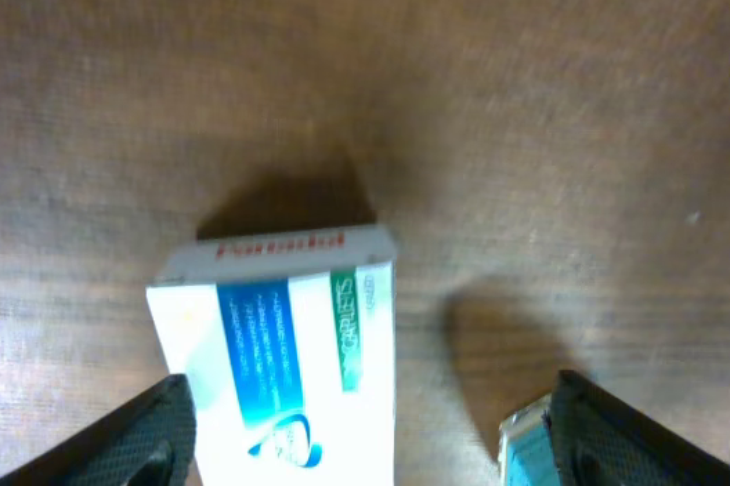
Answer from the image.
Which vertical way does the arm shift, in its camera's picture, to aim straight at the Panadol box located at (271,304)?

up

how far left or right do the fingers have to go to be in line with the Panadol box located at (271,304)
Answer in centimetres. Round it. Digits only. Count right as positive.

-2

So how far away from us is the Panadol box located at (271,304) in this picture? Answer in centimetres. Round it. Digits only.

9

